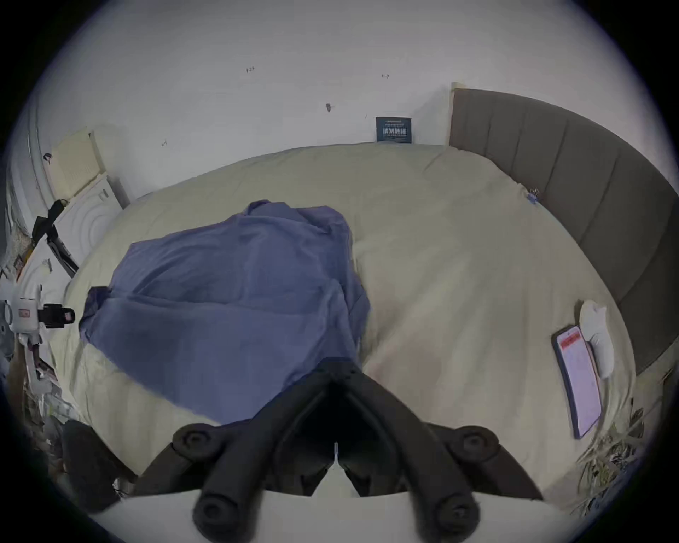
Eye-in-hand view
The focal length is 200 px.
- Distance of the point at 356,289 relative to the point at 318,163, in cm? A rough figure will do. Format: JSON
- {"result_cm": 52}
- When you look at this picture and think about how far things are from the camera, which would you say is nearer, the point at 267,138 or the point at 473,180? Format: JSON
- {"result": "point at 473,180"}
- Checking: how far is the point at 347,290 from the point at 473,180, in cm? A rough figure will do. Format: JSON
- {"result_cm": 45}
- How far back from the lens is the point at 318,163, in cm? A rough figure will do. Format: JSON
- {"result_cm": 58}
- Which is at a greater distance from the camera, the point at 301,120 or the point at 356,289? Format: JSON
- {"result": "point at 301,120"}
